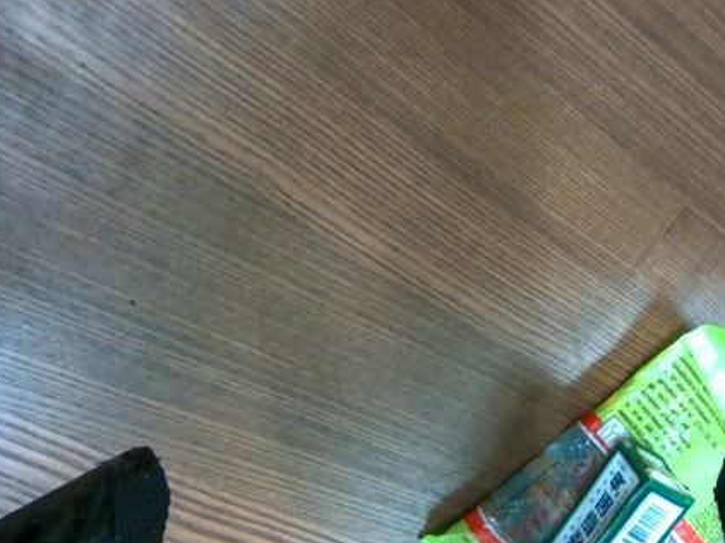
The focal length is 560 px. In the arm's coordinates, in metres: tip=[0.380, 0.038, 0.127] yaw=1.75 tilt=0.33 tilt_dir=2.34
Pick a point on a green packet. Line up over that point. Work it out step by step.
Green packet: pixel (689, 406)
Going straight down, the gripper lands at: (348, 271)
Error right in the picture ≈ 0.161 m
Error up in the picture ≈ -0.072 m
Picture right, in the arm's axes = (cos(yaw), sin(yaw)) = (cos(1.75), sin(1.75)) = (-0.178, 0.984)
Picture up, in the arm's axes = (-sin(yaw), cos(yaw)) = (-0.984, -0.178)
Move = error right × picture right + error up × picture up = 0.161 × (-0.178, 0.984) + (-0.072) × (-0.984, -0.178) = (0.042, 0.171) m
Target = tip + move = (0.380, 0.038) + (0.042, 0.171) = (0.422, 0.209) m
Distance to move = √(0.042² + 0.171²) = 0.176 m
Lined up before the move (within 0.02 m)? 0.176 ≥ 0.02, so no
